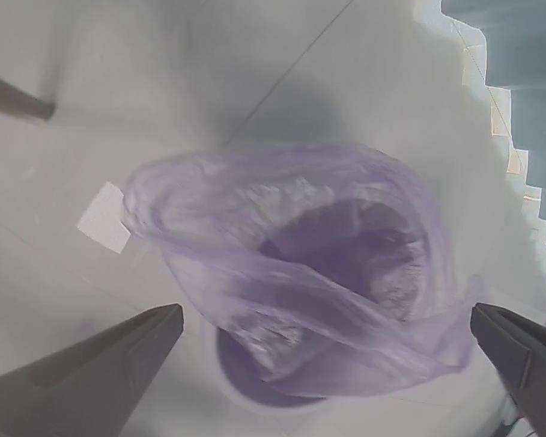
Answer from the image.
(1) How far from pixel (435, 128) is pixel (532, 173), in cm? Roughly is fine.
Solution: 45 cm
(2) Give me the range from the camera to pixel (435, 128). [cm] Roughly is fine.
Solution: 58 cm
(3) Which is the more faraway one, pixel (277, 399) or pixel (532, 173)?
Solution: Pixel (532, 173)
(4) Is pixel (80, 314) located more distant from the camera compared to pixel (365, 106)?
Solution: No
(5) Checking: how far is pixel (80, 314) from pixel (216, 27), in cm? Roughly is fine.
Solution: 44 cm
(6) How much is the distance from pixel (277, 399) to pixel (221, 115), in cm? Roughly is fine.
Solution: 35 cm
